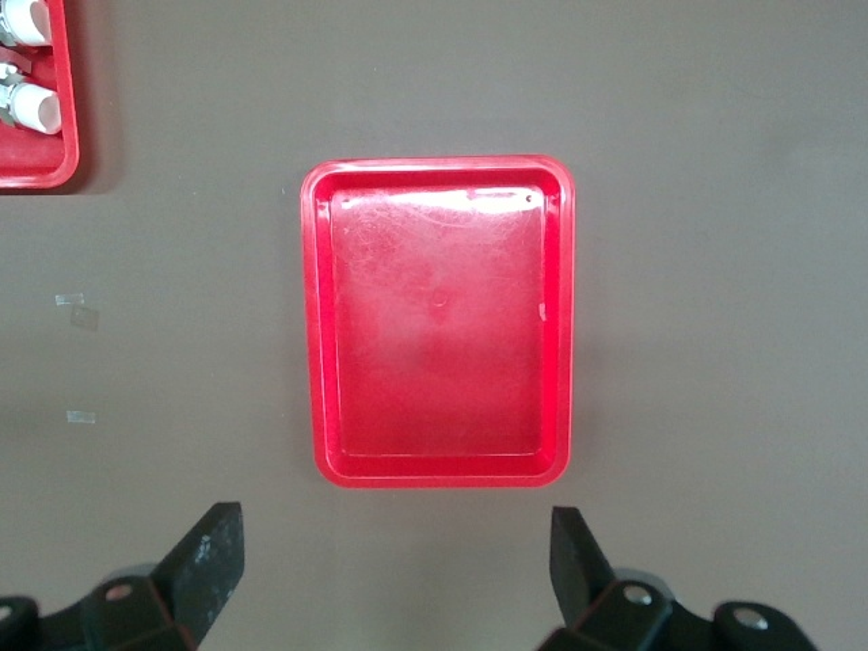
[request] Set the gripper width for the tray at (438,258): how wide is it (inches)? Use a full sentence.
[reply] Side to side, the width of the tray at (438,258) is about 10.4 in.
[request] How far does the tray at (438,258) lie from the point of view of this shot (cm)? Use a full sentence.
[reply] In this image, the depth of the tray at (438,258) is roughly 54.0 cm.
